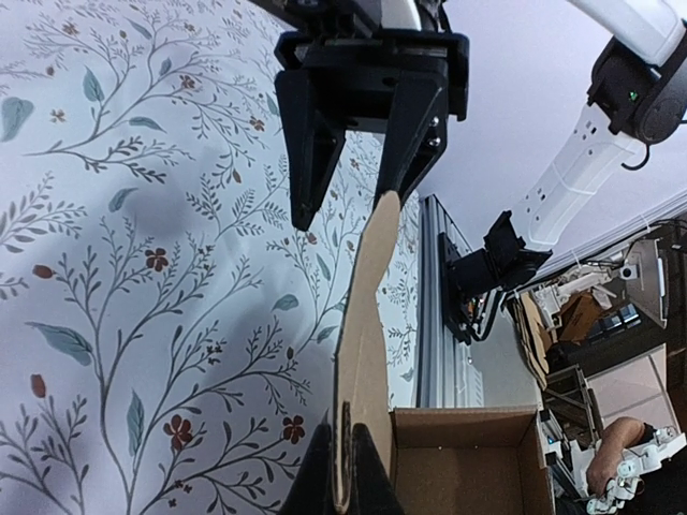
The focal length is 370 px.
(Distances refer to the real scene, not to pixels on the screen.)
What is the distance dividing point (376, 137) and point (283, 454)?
490mm

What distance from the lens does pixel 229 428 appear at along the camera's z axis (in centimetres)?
16.4

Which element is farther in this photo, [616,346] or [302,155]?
[616,346]

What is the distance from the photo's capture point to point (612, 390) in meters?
2.63

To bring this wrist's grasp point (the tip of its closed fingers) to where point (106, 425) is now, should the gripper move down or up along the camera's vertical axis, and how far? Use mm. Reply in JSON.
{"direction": "down", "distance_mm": 19}

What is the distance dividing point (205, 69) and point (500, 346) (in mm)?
639

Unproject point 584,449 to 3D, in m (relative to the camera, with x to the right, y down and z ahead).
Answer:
(0.713, 0.577, 0.798)

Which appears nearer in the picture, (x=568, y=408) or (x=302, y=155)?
(x=302, y=155)

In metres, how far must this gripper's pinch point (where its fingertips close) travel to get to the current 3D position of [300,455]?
0.12

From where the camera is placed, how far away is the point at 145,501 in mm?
113

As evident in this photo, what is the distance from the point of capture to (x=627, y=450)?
2.115 feet

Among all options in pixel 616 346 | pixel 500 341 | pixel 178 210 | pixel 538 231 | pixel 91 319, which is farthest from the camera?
pixel 616 346

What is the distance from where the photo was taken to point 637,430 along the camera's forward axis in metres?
0.69

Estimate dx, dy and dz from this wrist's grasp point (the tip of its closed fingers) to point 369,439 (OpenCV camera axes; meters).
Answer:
(0.007, -0.006, -0.010)

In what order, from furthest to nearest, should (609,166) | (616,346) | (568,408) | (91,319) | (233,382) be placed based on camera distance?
(616,346)
(568,408)
(609,166)
(233,382)
(91,319)

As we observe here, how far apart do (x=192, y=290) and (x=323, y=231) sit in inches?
6.02

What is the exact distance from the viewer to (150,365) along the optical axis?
148 millimetres

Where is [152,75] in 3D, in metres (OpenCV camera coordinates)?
(-0.139, -0.131, 0.226)

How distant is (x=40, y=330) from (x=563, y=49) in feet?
2.31

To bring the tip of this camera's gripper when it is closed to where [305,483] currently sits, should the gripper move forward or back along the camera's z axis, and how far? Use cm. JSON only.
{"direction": "back", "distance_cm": 2.8}

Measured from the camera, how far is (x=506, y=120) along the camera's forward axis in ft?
1.86

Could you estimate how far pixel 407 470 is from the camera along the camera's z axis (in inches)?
9.40

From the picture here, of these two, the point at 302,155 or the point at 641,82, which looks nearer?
the point at 302,155

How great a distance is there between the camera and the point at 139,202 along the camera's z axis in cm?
18.0

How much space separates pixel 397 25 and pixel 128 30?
215 millimetres

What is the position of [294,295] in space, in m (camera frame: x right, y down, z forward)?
(-0.032, 0.031, 0.252)

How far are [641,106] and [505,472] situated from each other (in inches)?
13.09
